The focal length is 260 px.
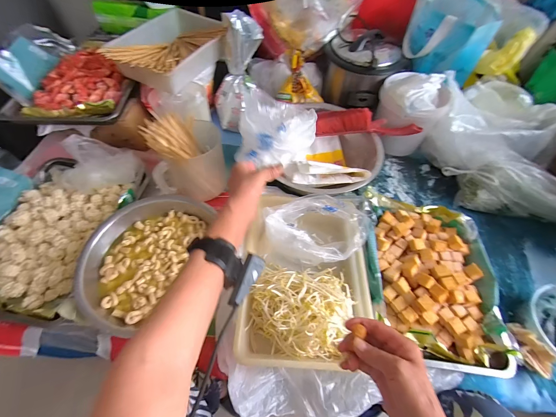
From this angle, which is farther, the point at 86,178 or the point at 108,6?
the point at 108,6

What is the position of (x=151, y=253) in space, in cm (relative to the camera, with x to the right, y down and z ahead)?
(-29.5, 10.4, 60.2)

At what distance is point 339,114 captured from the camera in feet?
2.55

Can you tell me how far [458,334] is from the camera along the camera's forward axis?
0.54 m

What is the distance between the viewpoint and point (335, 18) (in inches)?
32.70

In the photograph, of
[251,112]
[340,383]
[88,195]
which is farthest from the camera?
[88,195]

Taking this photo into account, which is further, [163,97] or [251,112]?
[163,97]

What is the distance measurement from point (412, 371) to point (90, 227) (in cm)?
73.1

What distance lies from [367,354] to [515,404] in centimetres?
46.1

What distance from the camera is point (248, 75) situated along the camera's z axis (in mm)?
909

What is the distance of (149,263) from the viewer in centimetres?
58.8

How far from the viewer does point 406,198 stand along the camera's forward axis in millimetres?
797

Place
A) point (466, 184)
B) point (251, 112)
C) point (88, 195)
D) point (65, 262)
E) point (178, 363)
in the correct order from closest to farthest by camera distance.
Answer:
1. point (178, 363)
2. point (251, 112)
3. point (65, 262)
4. point (88, 195)
5. point (466, 184)

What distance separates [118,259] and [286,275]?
1.268ft

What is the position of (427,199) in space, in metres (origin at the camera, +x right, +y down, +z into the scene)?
(0.459, -0.027, 0.788)

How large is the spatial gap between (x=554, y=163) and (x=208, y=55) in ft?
3.52

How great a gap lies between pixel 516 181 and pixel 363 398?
2.176 ft

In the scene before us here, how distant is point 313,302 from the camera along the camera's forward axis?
0.50 meters

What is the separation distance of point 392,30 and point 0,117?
126.1 centimetres

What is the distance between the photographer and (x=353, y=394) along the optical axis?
0.46 meters

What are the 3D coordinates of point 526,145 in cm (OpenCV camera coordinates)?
(66.2, -16.8, 68.7)

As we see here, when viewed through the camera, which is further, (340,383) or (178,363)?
(340,383)

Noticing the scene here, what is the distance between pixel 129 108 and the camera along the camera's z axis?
0.76 meters
